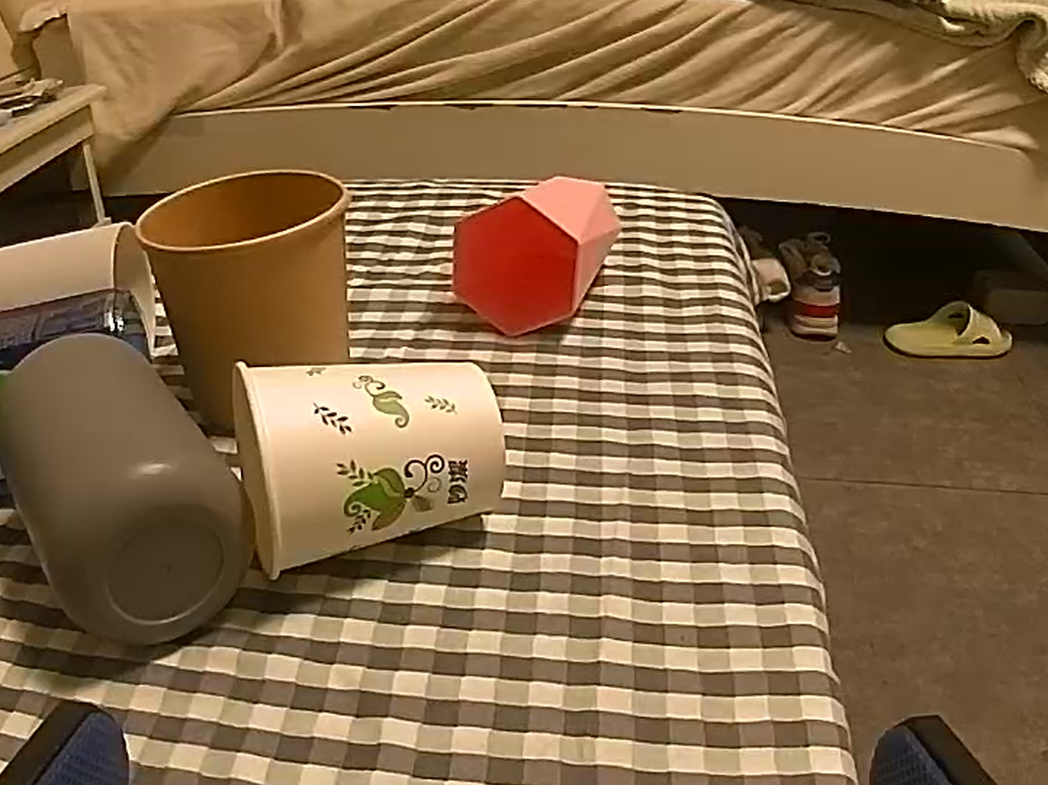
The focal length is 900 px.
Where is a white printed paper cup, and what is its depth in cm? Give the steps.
Pixel: (346, 453)
Opposite edges: (363, 363), (380, 542)
Apparent size = √((380 - 363)² + (542 - 363)²) = 180 px
Real size ≈ 5.7 cm
Depth = focal length · real size / apparent size = 900 · 5.7 / 180 = 28.5 cm
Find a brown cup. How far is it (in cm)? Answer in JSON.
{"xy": [241, 250], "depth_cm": 31.1}
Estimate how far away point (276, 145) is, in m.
1.32
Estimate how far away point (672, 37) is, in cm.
118.5
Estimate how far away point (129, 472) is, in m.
0.24
